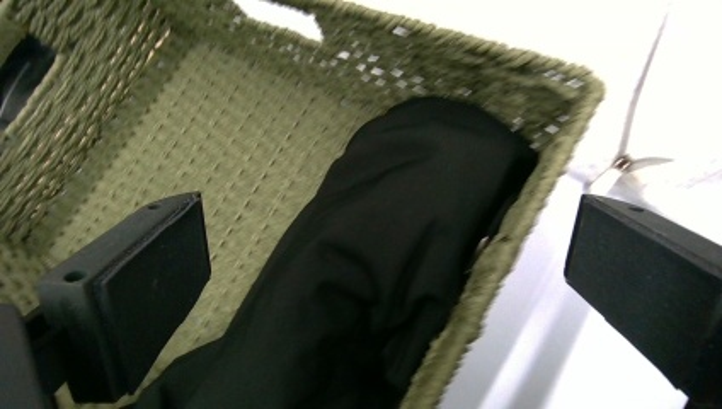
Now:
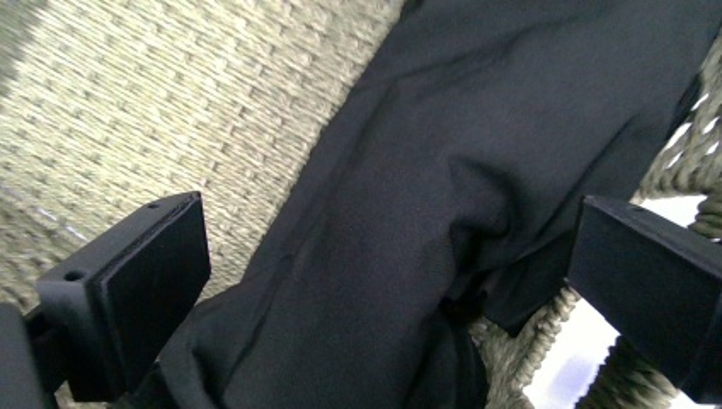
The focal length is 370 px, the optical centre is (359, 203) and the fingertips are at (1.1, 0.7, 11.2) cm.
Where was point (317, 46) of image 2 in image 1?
[294, 174]
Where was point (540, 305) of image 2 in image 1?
[415, 369]
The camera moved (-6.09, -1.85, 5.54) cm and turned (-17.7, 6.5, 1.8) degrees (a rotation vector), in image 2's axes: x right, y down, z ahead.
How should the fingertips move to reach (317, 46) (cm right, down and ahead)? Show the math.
Same point in image 1: (294, 174)
Lens distortion: small
Without the rotation = (294, 174) rotated by (17.7, -6.5, -1.8) degrees = (240, 52)
Shift in x = 240 − 317 = -77 px
Pixels from centre = 240 − 359 = -119 px
Depth = (focal length × move right − pixels from centre × move ahead) ÷ shift = (370 × (-6.09) − (-119) × 5.54) ÷ (-77) = (-2253.3 − (-659.26)) ÷ (-77) = -1594.04 ÷ (-77) = 20.7 cm
Right of the camera = (x − centre x) × depth ÷ focal length = (317 − 359) × 20.7 ÷ 370 = -2.3 cm
Down from the camera = (y − centre y) × depth ÷ focal length = (46 − 203) × 20.7 ÷ 370 = -8.8 cm
Offset = (right, down, depth) − fingertips = (-2.3, -8.8, 20.7) − (1.1, 0.7, 11.2) = (-3.4, -9.5, 9.5) cm
Would closing now pinch that exact spot? no
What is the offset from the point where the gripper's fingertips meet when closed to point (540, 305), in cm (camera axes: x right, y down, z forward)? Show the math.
Same point in image 1: (415, 369)
Lens distortion: small
Without the rotation = (415, 369) rotated by (17.7, -6.5, -1.8) degrees = (373, 243)
Shift in x = 373 − 540 = -167 px
Pixels from centre = 373 − 359 = 14 px
Depth = (focal length × move right − pixels from centre × move ahead) ÷ shift = (370 × (-6.09) − 14 × 5.54) ÷ (-167) = (-2253.3 − 77.56) ÷ (-167) = -2330.86 ÷ (-167) = 14.0 cm
Right of the camera = (x − centre x) × depth ÷ focal length = (540 − 359) × 14.0 ÷ 370 = 6.8 cm
Down from the camera = (y − centre y) × depth ÷ focal length = (305 − 203) × 14.0 ÷ 370 = 3.9 cm
Offset = (right, down, depth) − fingertips = (6.8, 3.9, 14.0) − (1.1, 0.7, 11.2) = (5.7, 3.2, 2.8) cm
Would closing now pinch that exact spot? no
